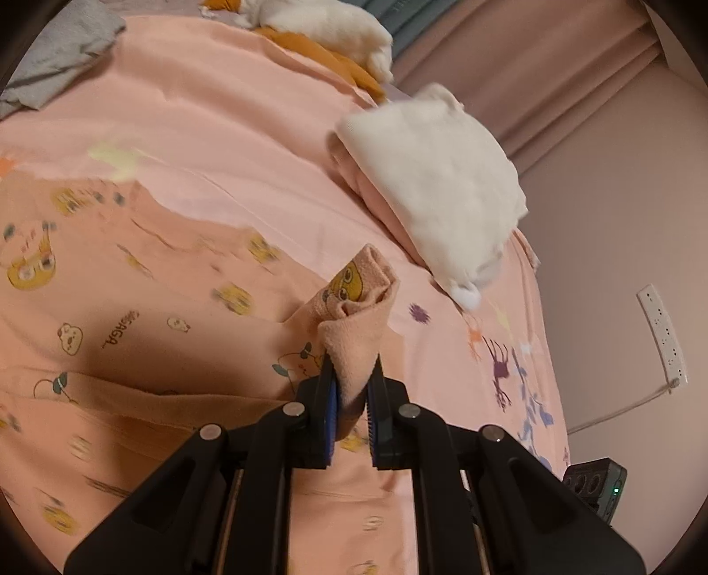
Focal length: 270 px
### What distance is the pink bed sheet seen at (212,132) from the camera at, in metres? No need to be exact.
0.21m.

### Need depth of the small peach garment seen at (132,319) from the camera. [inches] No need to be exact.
4in.

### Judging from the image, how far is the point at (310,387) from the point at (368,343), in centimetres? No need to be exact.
3cm.

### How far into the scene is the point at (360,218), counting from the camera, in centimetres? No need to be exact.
29cm.

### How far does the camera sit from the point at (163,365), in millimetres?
100mm.

